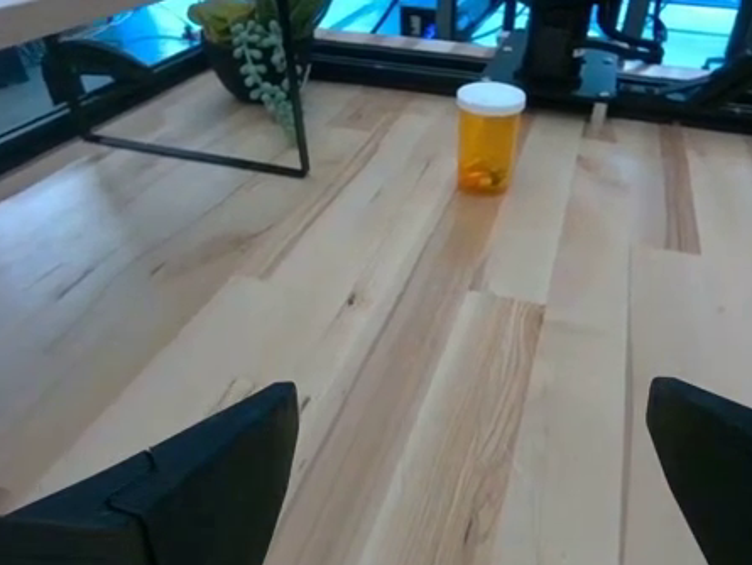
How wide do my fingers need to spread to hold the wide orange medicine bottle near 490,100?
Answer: It's about 3.8 centimeters across.
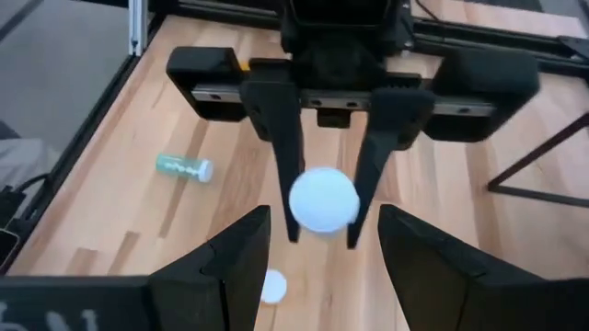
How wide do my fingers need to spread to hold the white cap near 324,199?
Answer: It's about 2.6 centimeters across.
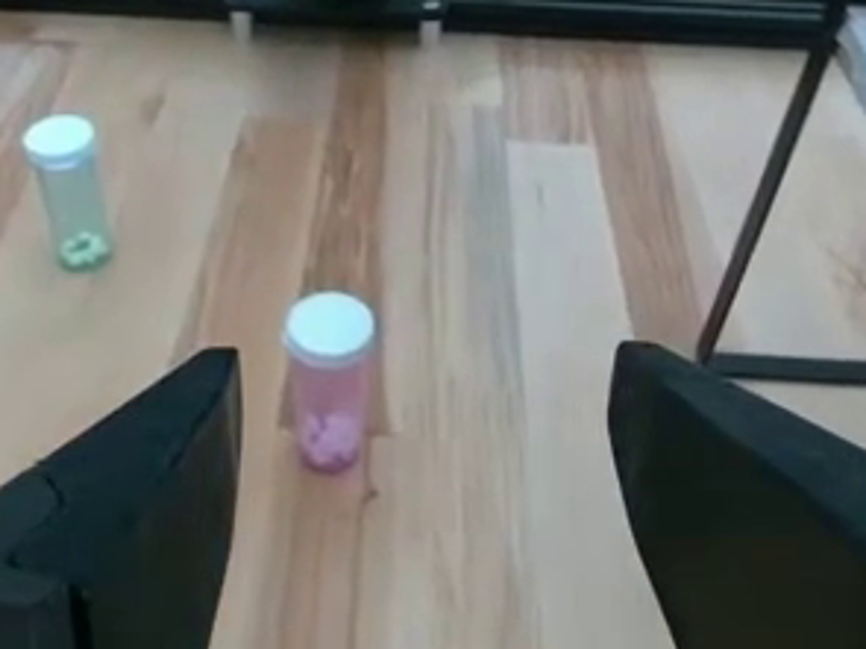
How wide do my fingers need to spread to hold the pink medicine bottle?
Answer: It's about 2.6 centimeters across.
